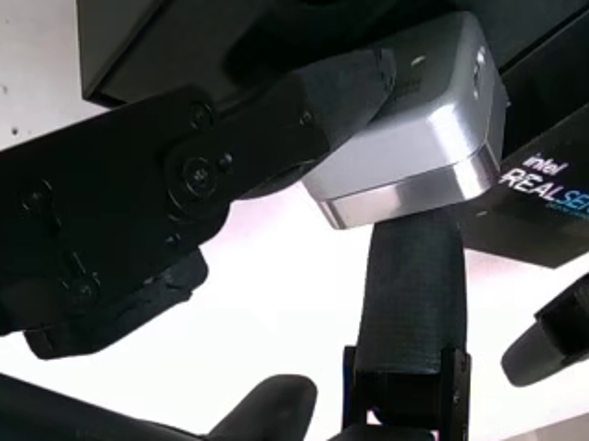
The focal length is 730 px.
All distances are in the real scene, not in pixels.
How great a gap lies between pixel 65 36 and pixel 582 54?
0.15 metres

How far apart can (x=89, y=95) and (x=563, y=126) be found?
0.14m

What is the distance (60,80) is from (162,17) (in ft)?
0.27

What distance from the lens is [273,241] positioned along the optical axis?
0.34m

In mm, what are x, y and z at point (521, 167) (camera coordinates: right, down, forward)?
(73, -17, 239)

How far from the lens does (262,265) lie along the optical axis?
35.5 cm

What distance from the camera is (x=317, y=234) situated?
334mm

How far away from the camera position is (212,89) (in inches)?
6.98

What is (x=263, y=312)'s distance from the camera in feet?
1.32

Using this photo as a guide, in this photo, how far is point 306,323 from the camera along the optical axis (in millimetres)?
426

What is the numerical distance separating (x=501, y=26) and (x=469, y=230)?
0.11m

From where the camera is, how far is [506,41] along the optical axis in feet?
0.60

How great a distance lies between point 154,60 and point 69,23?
0.06 meters

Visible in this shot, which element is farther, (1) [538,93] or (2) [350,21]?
(1) [538,93]

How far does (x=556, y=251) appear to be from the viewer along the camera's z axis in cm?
30.2

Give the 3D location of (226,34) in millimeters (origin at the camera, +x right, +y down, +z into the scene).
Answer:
(-15, -40, 163)

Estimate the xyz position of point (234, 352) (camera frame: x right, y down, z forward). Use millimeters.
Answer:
(-38, 83, 448)

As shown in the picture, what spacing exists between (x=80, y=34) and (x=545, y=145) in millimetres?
139

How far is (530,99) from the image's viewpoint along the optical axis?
226mm
